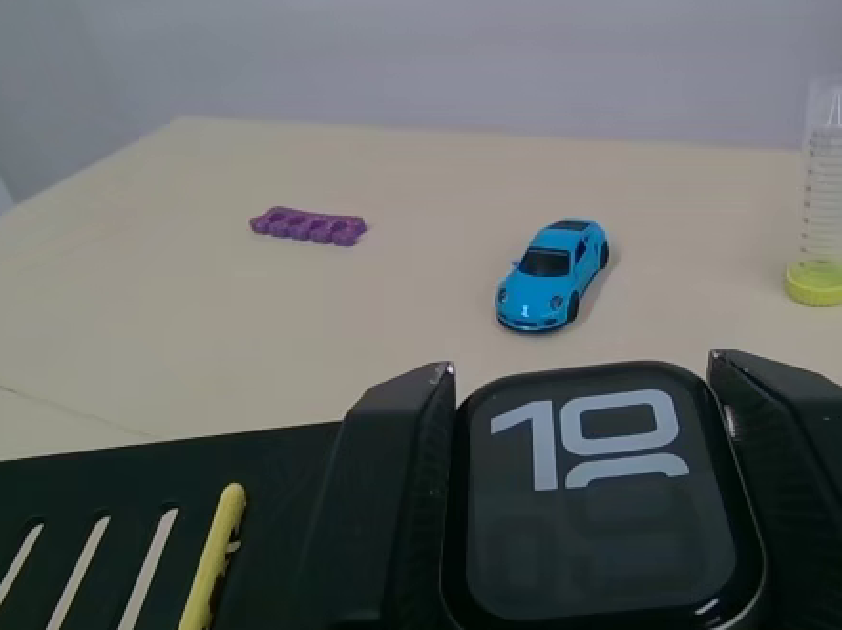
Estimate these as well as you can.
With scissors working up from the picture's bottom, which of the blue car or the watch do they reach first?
the watch
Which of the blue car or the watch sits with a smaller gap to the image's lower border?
the watch
